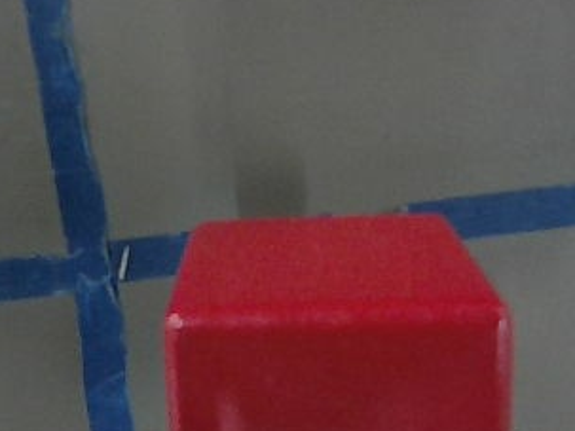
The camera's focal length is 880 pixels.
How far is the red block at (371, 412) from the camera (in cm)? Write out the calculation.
Actual size ≈ 5.1 cm
Opposite edges: (172, 418), (509, 408)
Size in pixels = √((509 - 172)² + (418 - 408)²) = 337 px
Distance = focal length · actual size / size in pixels = 880 · 5.1 / 337 = 13.3 cm
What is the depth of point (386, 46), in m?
0.187
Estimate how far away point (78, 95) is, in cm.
18.8
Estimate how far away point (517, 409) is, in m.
0.206
